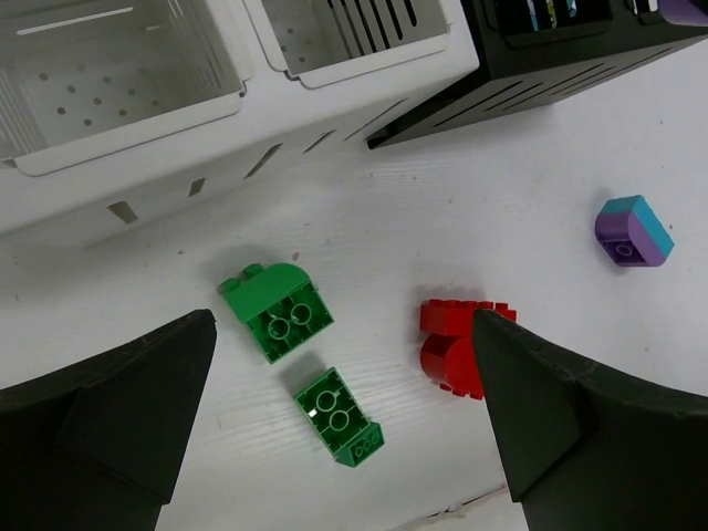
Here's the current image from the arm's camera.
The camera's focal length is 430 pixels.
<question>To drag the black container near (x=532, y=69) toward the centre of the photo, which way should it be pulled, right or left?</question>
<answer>left</answer>
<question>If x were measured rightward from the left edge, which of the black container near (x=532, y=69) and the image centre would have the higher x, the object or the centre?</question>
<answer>the object</answer>
